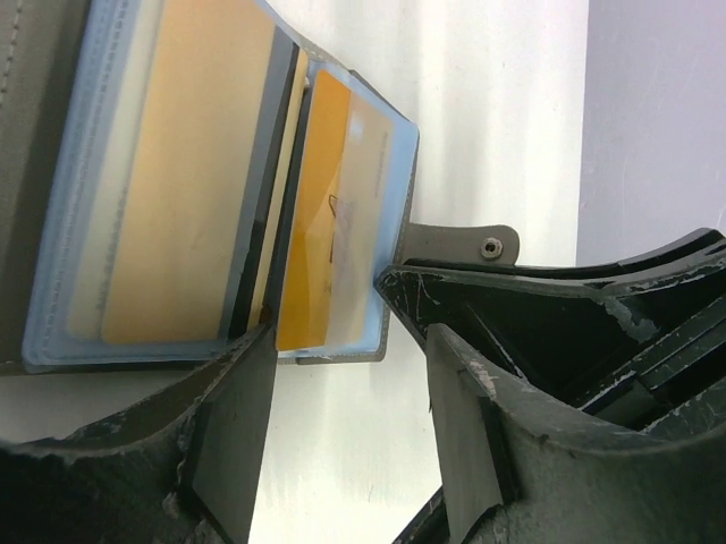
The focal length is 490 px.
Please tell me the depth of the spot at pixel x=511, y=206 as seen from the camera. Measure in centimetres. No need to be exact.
Looks like 35 centimetres.
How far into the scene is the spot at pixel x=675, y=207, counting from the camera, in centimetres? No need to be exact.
Roughly 57 centimetres from the viewpoint.
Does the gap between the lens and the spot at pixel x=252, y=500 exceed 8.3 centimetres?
yes
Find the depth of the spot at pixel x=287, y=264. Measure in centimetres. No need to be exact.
The camera is 15 centimetres from the spot at pixel x=287, y=264.
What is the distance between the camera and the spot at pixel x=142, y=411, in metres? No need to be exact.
0.08 metres or so.
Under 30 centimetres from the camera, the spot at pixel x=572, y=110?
no
